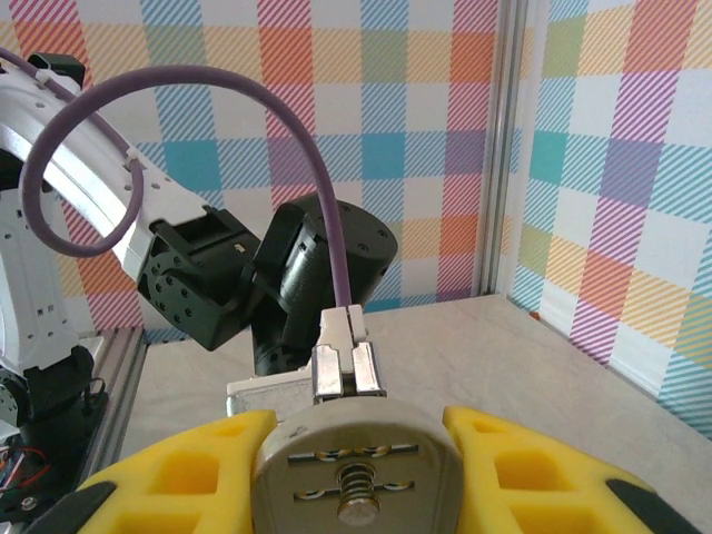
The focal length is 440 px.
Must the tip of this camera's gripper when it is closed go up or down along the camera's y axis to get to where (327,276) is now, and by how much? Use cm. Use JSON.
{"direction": "up", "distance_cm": 3.1}

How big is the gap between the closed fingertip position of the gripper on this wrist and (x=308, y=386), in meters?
0.07

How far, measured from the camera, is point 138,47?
677mm

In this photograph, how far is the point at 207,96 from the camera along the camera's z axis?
725 millimetres

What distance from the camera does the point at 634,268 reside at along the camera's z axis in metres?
0.63

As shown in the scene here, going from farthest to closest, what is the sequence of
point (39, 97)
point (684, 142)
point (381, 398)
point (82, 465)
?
point (684, 142) > point (82, 465) > point (39, 97) > point (381, 398)

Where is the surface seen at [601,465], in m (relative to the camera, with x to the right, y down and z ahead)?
(0.038, 0.030, 0.065)

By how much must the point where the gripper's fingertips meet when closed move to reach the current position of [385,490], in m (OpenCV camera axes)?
(0.004, 0.002, -0.020)

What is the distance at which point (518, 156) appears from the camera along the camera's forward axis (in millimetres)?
864

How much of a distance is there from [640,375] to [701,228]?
23.1 centimetres

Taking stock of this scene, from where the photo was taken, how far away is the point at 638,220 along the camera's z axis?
62.1cm

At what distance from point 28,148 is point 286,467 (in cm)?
34.9

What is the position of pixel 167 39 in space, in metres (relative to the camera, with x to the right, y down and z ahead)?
(-0.289, -0.361, 0.682)

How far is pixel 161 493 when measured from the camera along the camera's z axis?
68 millimetres

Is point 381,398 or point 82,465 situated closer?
point 381,398

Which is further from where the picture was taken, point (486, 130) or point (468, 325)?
point (486, 130)

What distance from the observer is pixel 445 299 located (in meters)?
1.01

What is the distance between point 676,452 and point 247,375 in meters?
0.58

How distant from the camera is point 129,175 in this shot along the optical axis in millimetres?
304

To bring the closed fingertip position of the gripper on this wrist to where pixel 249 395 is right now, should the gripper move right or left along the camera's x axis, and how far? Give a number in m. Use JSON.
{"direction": "left", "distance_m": 0.039}

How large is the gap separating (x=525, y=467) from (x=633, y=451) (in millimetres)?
584

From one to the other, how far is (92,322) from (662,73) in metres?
0.99

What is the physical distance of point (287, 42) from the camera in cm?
73.0

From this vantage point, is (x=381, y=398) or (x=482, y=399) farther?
(x=482, y=399)

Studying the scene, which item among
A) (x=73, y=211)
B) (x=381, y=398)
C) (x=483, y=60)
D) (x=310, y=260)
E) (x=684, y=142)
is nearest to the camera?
(x=381, y=398)

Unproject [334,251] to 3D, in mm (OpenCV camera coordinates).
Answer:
(-7, -7, 194)

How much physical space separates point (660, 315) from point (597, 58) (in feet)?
1.29
